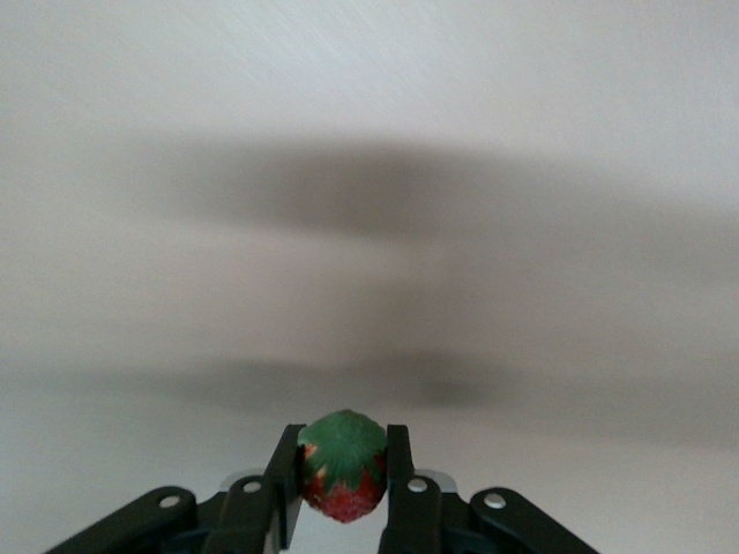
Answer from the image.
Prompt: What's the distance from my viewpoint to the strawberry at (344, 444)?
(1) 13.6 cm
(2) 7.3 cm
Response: 1

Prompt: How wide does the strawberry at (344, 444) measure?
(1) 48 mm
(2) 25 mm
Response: 2

